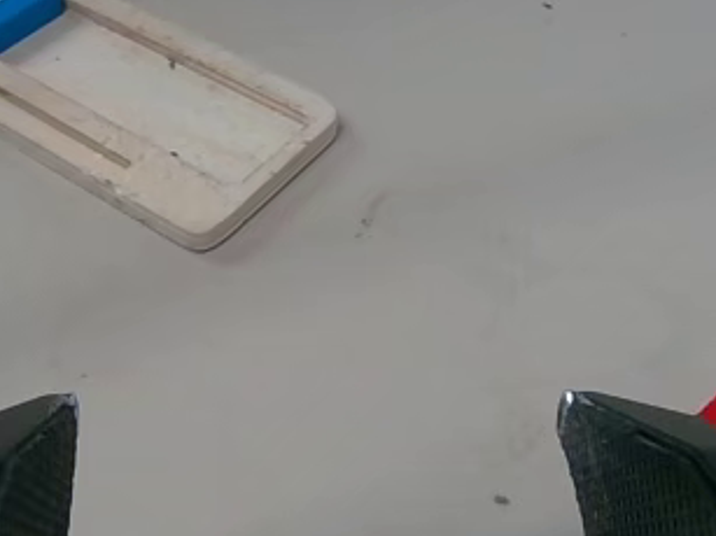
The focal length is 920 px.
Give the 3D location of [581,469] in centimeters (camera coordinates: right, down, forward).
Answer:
(2.5, 2.3, 10.5)

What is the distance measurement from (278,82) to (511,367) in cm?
10.4

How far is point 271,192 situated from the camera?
0.233 meters

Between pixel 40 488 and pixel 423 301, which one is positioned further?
pixel 423 301

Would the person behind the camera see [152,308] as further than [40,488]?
Yes

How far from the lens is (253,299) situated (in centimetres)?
21.2

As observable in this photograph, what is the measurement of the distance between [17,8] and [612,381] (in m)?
0.192

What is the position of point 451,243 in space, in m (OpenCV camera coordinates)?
(0.021, -0.005, 0.225)

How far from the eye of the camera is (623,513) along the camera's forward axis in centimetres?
9.3

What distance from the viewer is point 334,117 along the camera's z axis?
0.245 meters

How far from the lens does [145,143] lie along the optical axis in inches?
9.40

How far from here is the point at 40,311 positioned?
20.7 centimetres

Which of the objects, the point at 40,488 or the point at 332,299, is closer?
the point at 40,488

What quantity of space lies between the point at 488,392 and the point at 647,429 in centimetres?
10.9

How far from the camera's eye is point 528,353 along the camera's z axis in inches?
8.06

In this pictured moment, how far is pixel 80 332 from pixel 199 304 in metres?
0.028

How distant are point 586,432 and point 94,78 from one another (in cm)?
19.8

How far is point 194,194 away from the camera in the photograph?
0.745 feet

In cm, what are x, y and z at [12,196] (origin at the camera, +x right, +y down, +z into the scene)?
(-8.9, -1.8, 22.9)

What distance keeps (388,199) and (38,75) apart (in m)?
0.108

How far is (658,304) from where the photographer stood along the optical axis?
21.5 centimetres
